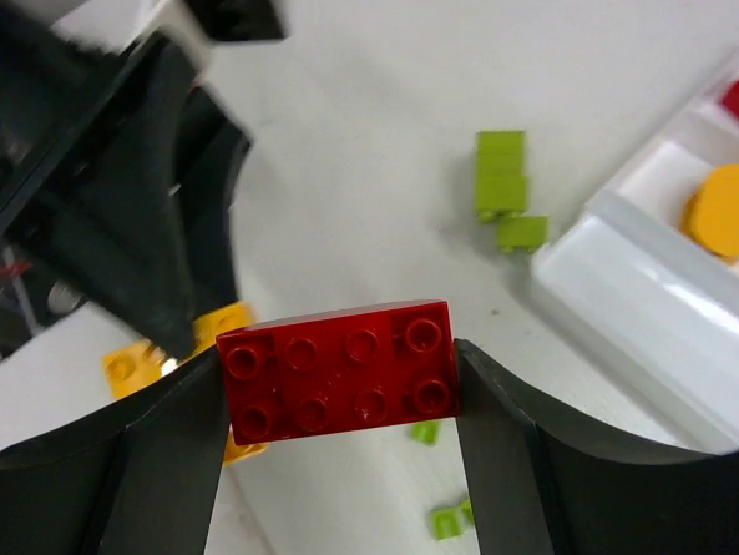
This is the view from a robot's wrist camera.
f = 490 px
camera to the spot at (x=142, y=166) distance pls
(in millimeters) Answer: Close to 186 mm.
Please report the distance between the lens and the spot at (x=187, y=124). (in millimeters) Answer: Its depth is about 240 mm.
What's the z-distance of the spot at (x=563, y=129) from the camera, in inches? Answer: It's 14.6 in away.
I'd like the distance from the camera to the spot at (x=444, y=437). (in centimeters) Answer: 30.9 cm.
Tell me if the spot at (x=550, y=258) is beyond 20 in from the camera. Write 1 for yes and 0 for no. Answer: 0
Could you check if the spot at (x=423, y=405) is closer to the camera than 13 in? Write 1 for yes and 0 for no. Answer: 1
